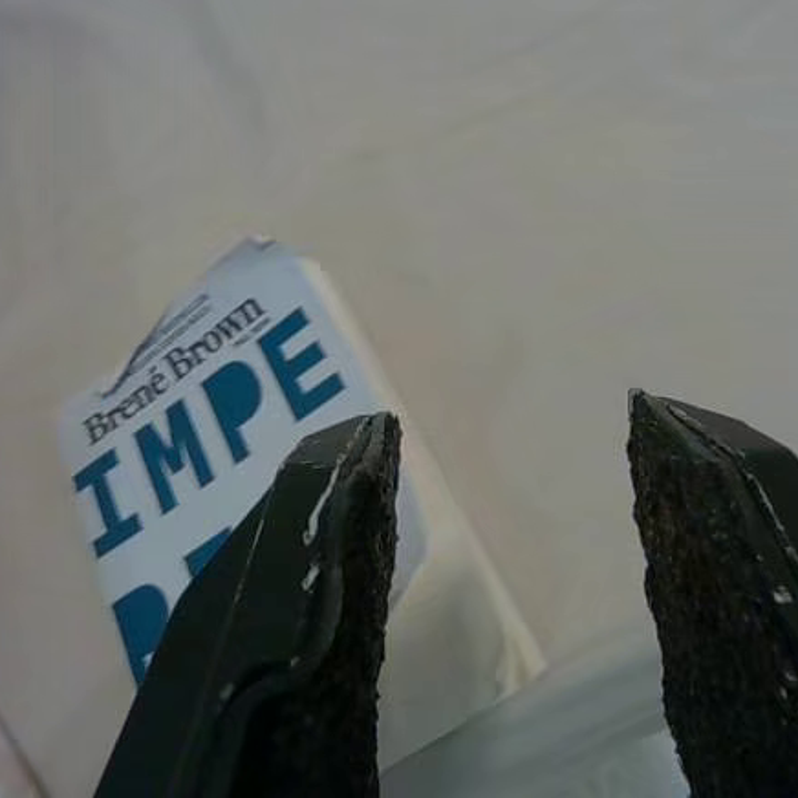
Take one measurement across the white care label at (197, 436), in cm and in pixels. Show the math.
Actual size ≈ 14.2 cm
Edges: (93, 552), (328, 291)
Size in pixels = √((328 - 93)² + (552 - 291)²) = 351 px
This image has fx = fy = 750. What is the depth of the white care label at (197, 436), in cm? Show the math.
Depth = focal length × actual size / size in pixels = 750 × 14.2 / 351 = 30.3 cm
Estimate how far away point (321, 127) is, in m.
0.369
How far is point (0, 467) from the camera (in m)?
0.326
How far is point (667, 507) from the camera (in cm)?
9.3
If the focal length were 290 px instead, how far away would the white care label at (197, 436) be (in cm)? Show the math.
Depth = focal length × actual size / size in pixels = 290 × 14.2 / 351 = 11.7 cm
